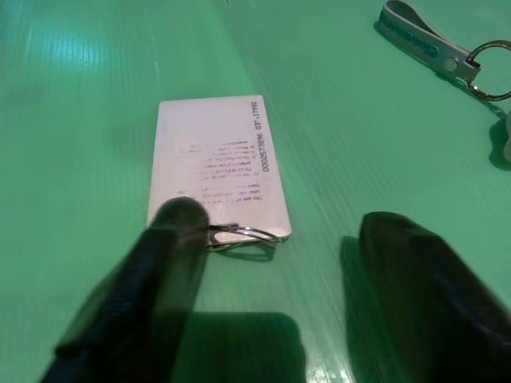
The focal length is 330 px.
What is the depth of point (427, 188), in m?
0.129
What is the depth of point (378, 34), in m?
0.191
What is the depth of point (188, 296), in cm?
9.2
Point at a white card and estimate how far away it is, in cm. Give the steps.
Location: (215, 163)
Opposite edges: (154, 155), (277, 167)
Size in pixels = sqrt((277 - 154)**2 + (167 - 155)**2) = 124 px
Actual size ~ 4.9 cm
Depth = focal length * actual size / size in pixels = 330 * 4.9 / 124 = 13.0 cm
